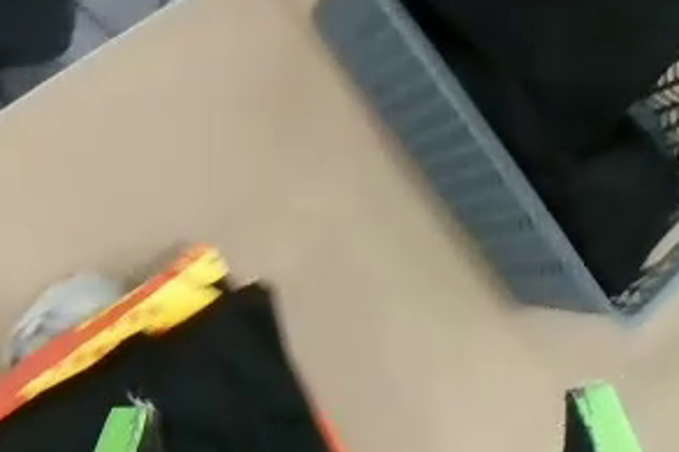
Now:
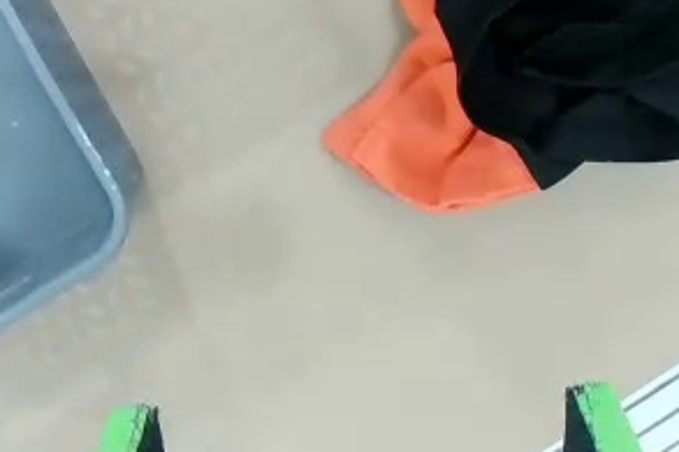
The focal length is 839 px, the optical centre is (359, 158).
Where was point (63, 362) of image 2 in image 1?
out of view
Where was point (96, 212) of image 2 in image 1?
out of view
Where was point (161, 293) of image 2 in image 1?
out of view
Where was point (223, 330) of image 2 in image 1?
out of view
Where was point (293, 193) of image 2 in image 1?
out of view
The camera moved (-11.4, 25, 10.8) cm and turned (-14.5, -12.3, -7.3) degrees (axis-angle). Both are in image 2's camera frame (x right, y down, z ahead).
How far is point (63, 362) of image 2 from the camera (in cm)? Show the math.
Same point in image 1: out of view, so can't triangulate
Depth by eye ≈ 46.0 cm
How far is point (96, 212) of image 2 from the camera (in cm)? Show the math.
Same point in image 1: out of view, so can't triangulate
Depth by eye ≈ 44.6 cm
